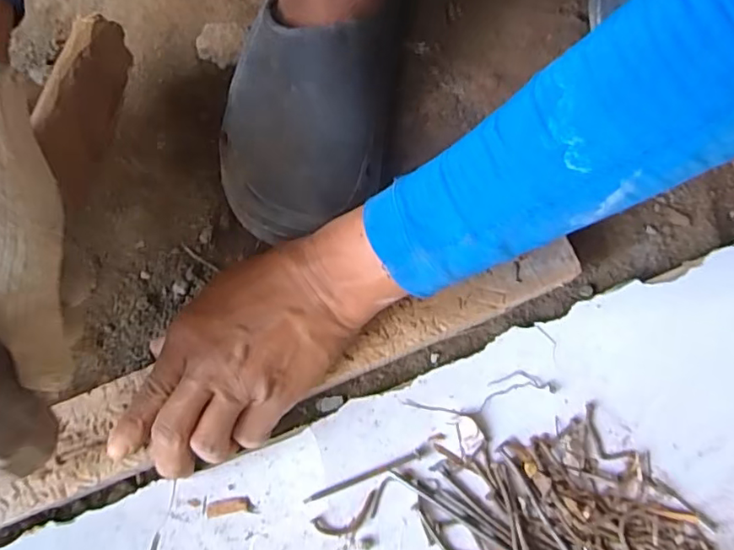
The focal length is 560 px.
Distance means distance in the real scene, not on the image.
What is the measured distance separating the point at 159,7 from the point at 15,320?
32.3 cm

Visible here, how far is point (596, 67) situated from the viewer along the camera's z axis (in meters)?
0.214

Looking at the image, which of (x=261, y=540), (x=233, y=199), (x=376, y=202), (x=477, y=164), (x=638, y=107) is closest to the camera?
(x=638, y=107)

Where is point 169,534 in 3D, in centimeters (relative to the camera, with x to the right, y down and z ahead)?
(-12.0, 15.8, 34.2)

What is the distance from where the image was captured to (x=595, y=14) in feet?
1.446

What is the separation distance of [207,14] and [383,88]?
0.167 meters

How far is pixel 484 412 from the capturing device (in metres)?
0.359

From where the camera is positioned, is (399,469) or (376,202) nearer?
(376,202)

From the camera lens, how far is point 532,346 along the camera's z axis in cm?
36.9

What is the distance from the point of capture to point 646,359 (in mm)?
365

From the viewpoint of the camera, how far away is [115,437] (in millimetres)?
327

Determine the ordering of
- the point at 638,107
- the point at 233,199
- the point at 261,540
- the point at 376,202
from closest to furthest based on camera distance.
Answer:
1. the point at 638,107
2. the point at 376,202
3. the point at 261,540
4. the point at 233,199

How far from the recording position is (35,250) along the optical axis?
24.9 cm

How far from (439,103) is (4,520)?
0.397 meters

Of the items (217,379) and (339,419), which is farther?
(339,419)

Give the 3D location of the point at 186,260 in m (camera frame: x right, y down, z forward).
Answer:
(-0.130, -0.011, 0.404)

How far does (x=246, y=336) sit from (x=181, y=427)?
6.1cm

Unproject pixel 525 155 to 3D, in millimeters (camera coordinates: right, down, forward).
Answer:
(66, -50, 235)

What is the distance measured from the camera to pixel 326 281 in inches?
12.27

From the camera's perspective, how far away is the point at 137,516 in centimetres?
34.3

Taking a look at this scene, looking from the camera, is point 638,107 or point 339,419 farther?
point 339,419

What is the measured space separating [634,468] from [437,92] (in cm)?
29.7

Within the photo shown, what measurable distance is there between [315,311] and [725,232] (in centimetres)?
30.0
